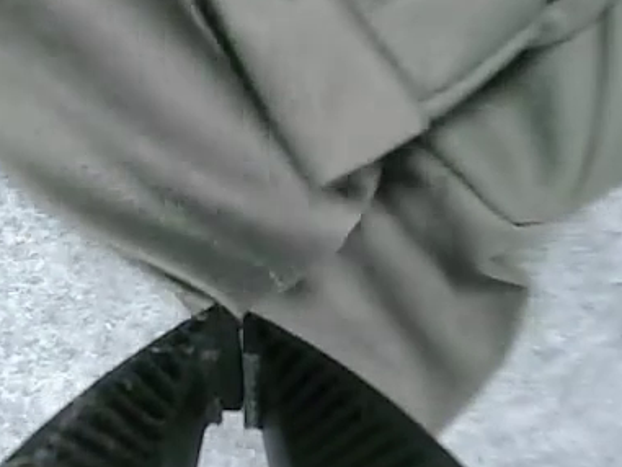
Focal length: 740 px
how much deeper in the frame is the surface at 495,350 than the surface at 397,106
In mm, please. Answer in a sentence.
Relative to the camera, the surface at 495,350 is deeper than the surface at 397,106 by 33 millimeters.

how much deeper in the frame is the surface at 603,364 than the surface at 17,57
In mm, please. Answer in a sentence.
Relative to the camera, the surface at 603,364 is deeper than the surface at 17,57 by 54 millimeters.

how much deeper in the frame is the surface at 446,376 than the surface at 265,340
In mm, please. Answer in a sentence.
Relative to the camera, the surface at 446,376 is deeper than the surface at 265,340 by 53 millimeters.

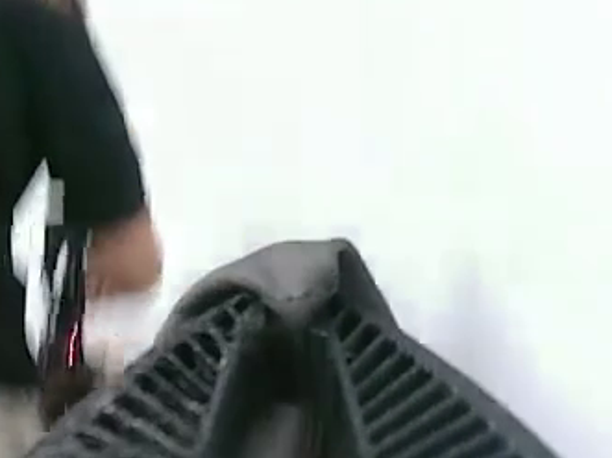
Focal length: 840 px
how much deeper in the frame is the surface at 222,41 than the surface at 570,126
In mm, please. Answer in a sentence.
Relative to the camera, the surface at 222,41 is deeper than the surface at 570,126 by 957 millimeters.

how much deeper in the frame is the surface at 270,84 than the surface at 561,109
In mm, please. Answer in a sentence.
Relative to the camera, the surface at 270,84 is deeper than the surface at 561,109 by 723 millimeters.

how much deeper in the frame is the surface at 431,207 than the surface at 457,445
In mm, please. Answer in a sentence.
Relative to the camera, the surface at 431,207 is deeper than the surface at 457,445 by 907 millimeters.

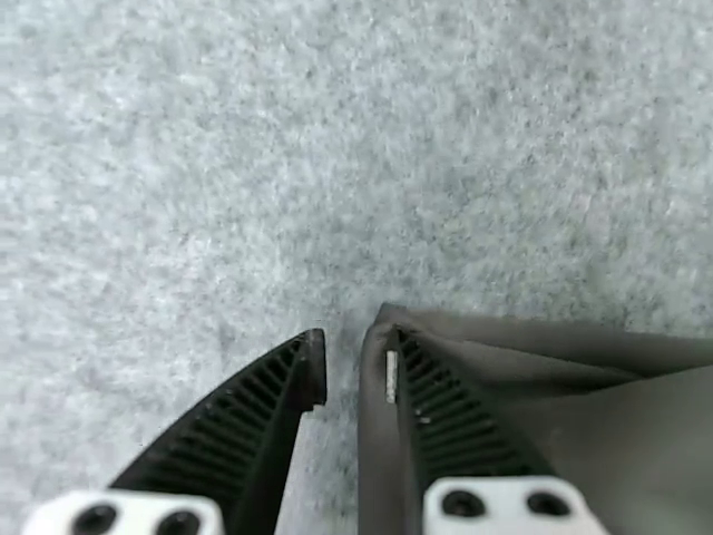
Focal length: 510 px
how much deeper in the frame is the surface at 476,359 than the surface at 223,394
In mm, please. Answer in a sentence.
Relative to the camera, the surface at 476,359 is deeper than the surface at 223,394 by 26 millimeters.

